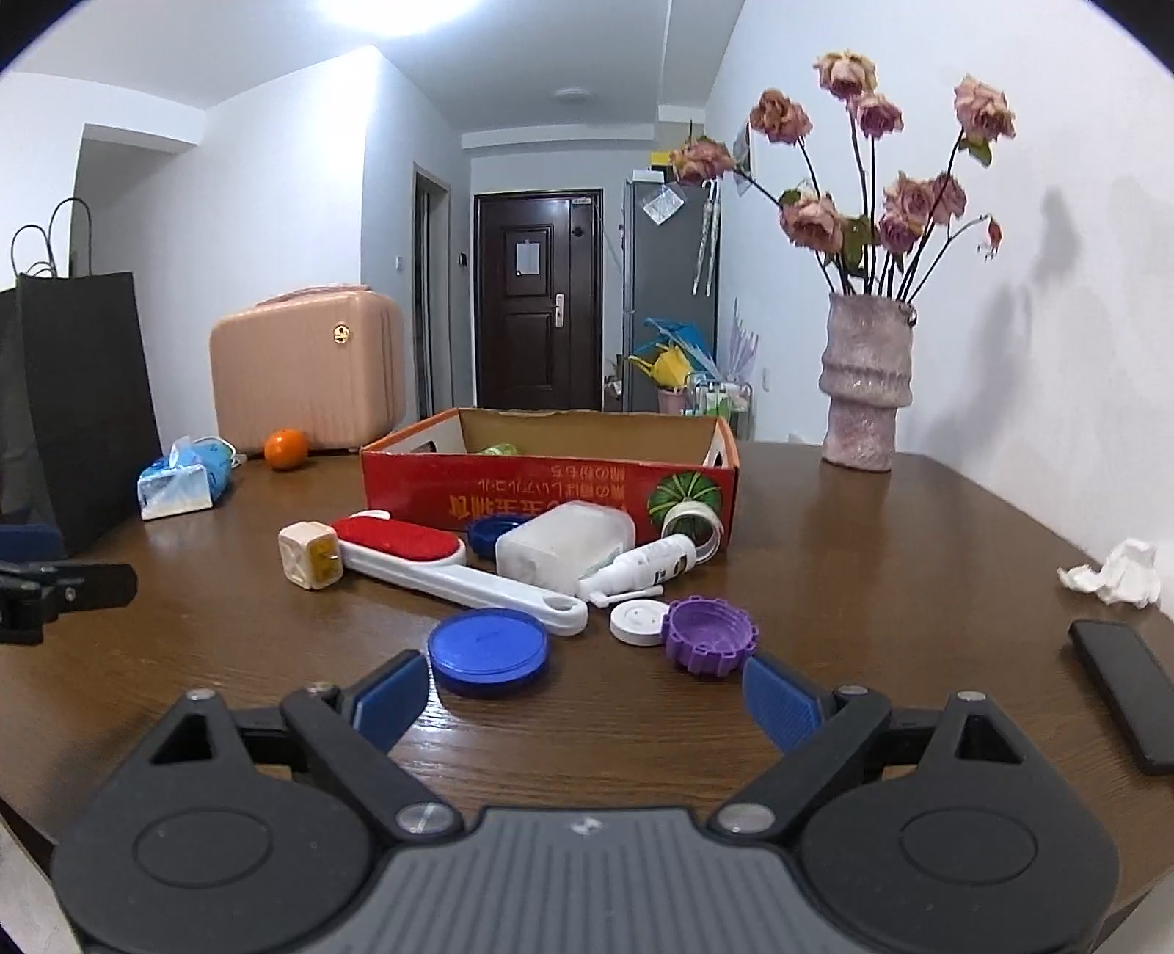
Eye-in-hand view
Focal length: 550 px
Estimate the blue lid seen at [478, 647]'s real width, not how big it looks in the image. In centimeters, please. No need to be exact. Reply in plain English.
Edge to edge, the blue lid seen at [478, 647] spans 6 centimeters.
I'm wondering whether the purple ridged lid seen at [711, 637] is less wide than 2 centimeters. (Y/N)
N
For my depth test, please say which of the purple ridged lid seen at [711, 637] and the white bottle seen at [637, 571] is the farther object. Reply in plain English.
Of the purple ridged lid seen at [711, 637] and the white bottle seen at [637, 571], the one with the larger depth is the white bottle.
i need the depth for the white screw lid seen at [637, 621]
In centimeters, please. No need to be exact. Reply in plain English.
The distance between the lens and the white screw lid seen at [637, 621] is 32 centimeters.
